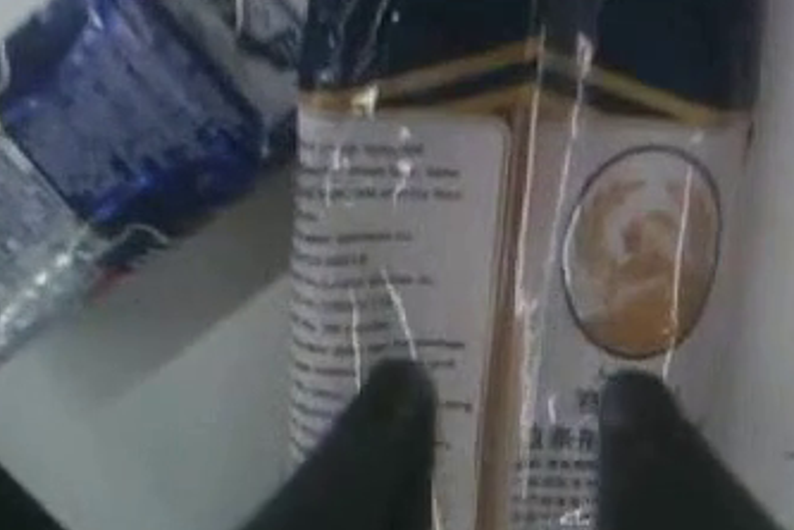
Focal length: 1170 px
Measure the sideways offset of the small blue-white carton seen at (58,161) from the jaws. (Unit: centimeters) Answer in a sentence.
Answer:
The lateral move that lines the hand up with the small blue-white carton seen at (58,161) is 7.6 cm to the left.
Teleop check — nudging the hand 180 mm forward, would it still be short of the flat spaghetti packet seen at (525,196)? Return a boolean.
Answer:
False
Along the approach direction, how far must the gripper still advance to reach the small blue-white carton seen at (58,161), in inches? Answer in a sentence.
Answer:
The remaining forward travel before the fingers are even with the small blue-white carton seen at (58,161) is 3.3 in.
